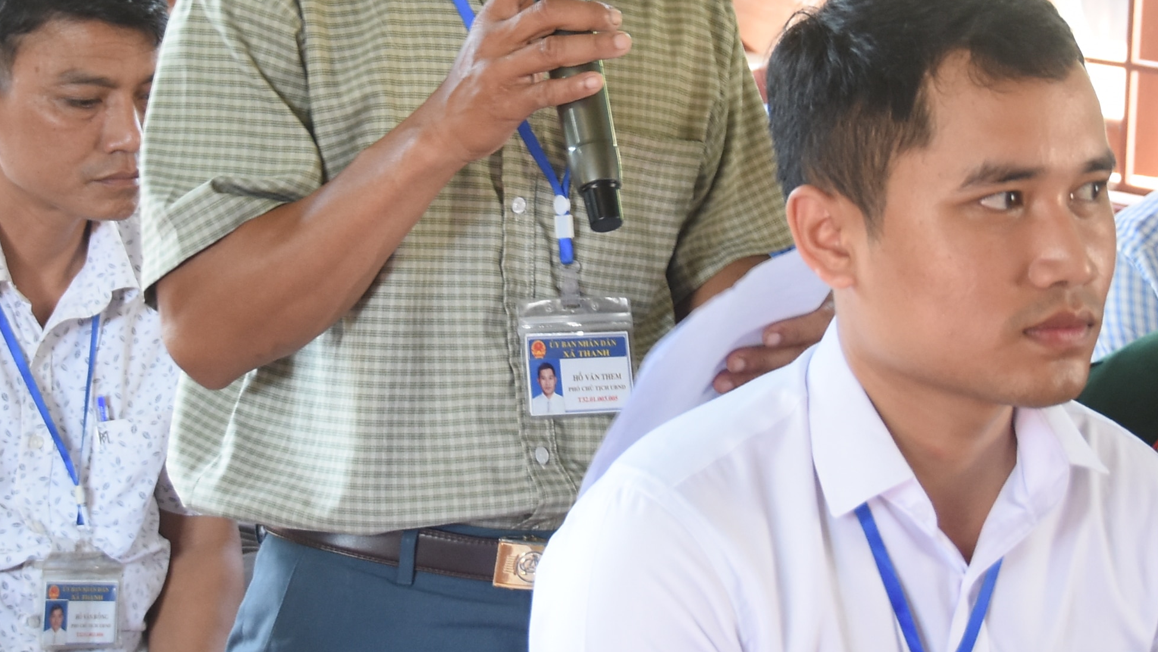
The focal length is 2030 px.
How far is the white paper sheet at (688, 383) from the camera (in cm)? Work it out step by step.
Edge pixels: (582, 484), (825, 283)
True size ~ 25.3 cm
Apparent size = sqrt((825 - 582)**2 + (484 - 283)**2) = 315 px
Distance = focal length * true size / apparent size = 2030 * 25.3 / 315 = 163.0 cm
